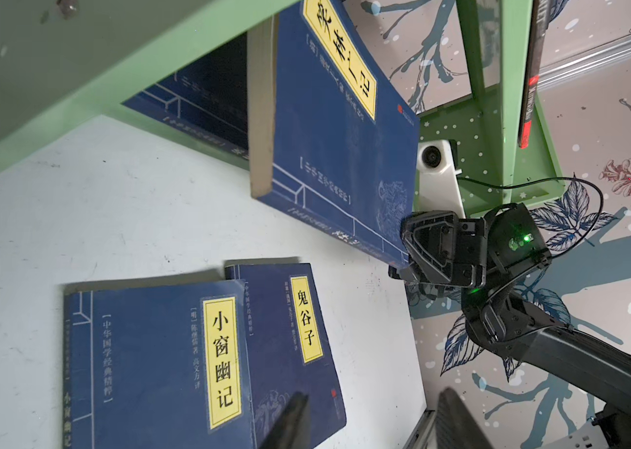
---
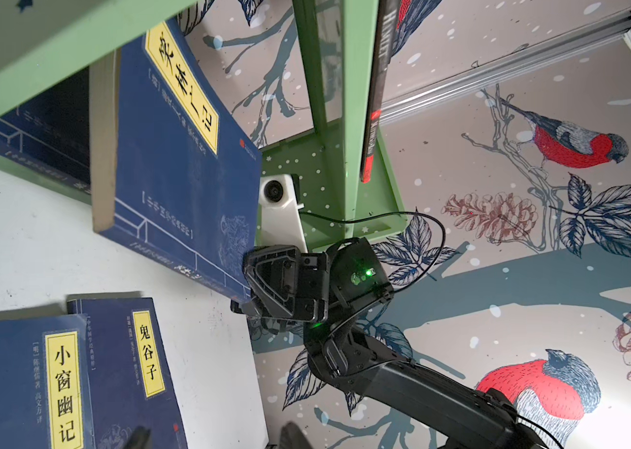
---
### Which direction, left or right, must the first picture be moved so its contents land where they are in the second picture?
left

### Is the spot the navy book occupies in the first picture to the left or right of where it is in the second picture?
right

